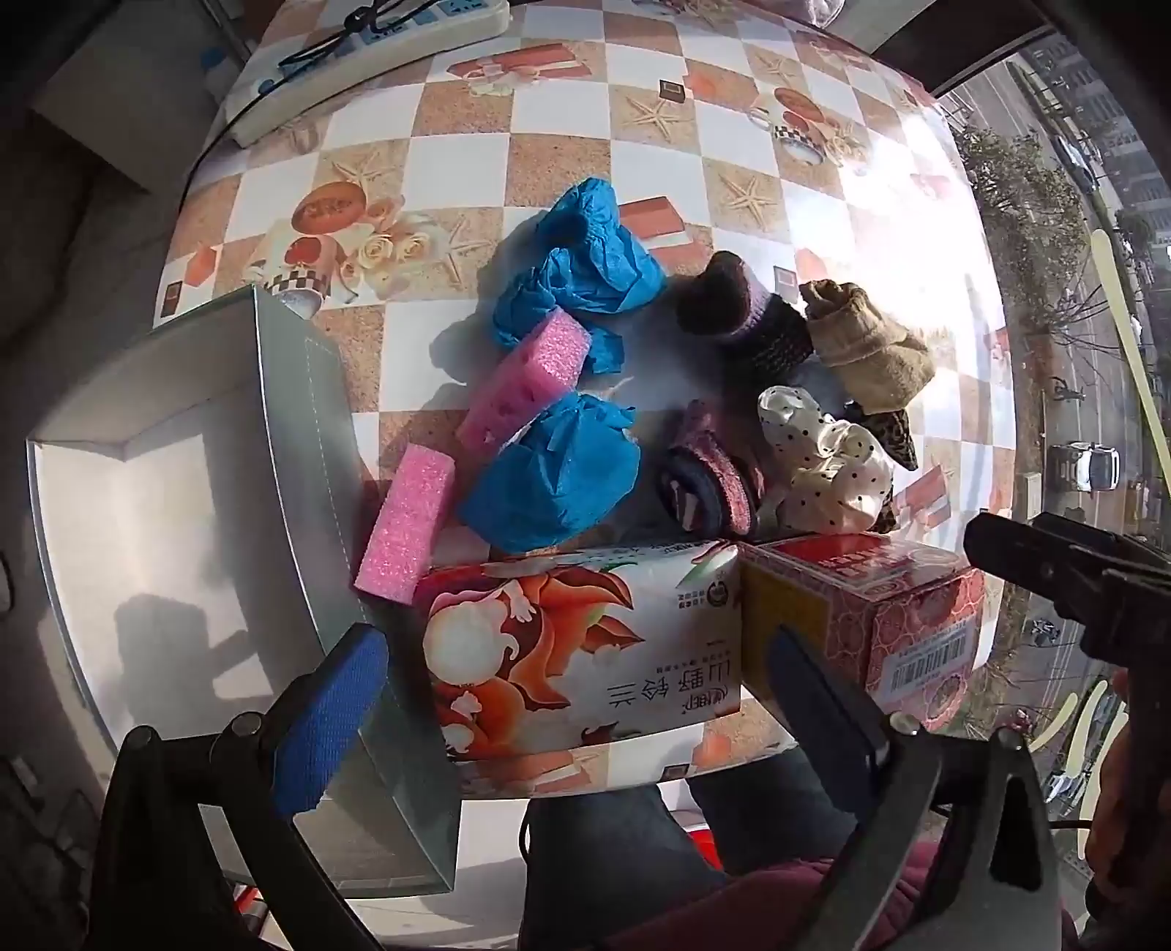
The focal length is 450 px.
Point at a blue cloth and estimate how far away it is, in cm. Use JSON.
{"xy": [555, 483], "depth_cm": 15.9}
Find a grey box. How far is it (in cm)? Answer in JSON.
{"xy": [197, 477], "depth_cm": 20.9}
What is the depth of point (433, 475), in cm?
19.1
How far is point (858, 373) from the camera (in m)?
0.188
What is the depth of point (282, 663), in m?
0.226
